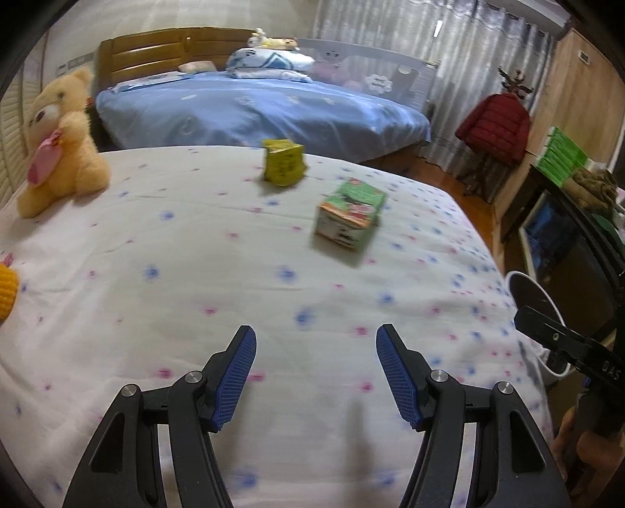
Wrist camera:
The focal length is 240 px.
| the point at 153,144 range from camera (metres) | 0.50 |
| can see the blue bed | true |
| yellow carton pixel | 283,161 |
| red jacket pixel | 494,129 |
